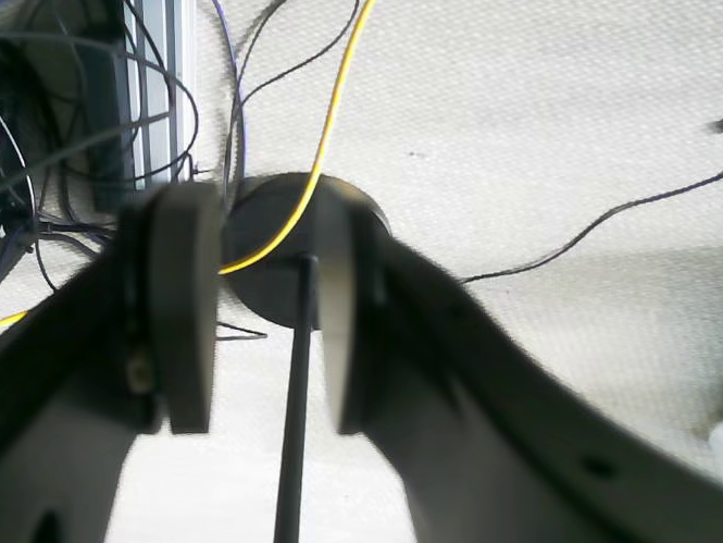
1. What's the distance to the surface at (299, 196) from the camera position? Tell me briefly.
Approximately 67.3 cm.
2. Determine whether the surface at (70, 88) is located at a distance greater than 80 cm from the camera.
no
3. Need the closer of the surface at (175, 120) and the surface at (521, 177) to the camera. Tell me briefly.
The surface at (175, 120) sits closer.
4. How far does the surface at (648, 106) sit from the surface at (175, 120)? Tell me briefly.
They're about 49.0 cm apart.
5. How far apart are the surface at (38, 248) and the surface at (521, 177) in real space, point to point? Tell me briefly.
My estimate is 57.5 cm.
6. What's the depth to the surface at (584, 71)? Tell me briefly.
I'd estimate 63.5 cm.
